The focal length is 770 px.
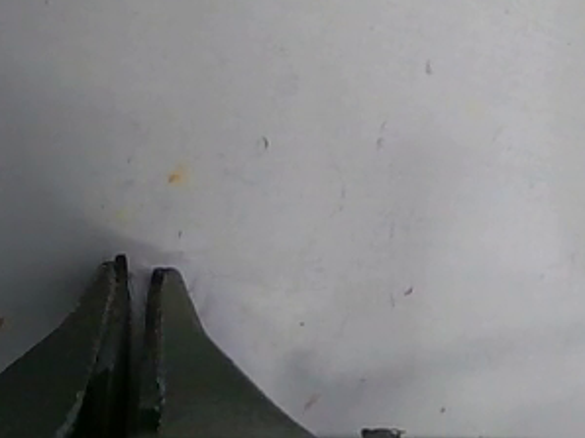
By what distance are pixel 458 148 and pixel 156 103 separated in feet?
0.320

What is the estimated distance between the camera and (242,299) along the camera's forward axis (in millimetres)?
178

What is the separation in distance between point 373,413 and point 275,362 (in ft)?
0.189

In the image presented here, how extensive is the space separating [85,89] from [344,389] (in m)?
0.130

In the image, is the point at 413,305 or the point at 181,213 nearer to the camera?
the point at 181,213

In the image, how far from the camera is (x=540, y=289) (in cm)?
27.9

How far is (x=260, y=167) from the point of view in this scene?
6.42 inches

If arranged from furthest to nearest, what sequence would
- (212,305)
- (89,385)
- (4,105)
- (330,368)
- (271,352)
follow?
(330,368), (271,352), (212,305), (4,105), (89,385)

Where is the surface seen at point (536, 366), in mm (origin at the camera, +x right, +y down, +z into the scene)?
(90, 55, 305)

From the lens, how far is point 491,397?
0.291 meters

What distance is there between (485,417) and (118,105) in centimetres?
21.1

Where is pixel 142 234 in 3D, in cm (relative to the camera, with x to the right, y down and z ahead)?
(-3.0, 0.3, 15.0)

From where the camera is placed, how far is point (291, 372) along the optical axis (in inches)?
8.01

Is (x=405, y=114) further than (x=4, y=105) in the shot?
Yes

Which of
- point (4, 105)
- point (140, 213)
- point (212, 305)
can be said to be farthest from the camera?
point (212, 305)

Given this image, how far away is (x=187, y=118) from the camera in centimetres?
14.5

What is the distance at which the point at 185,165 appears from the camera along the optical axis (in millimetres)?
149

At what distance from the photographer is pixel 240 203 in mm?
164

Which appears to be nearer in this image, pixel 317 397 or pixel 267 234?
pixel 267 234

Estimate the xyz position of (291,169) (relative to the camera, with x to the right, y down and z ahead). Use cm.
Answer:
(-0.1, -1.1, 17.0)

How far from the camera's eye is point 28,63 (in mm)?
118

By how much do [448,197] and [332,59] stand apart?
0.221 ft

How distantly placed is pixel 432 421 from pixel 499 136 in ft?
0.341
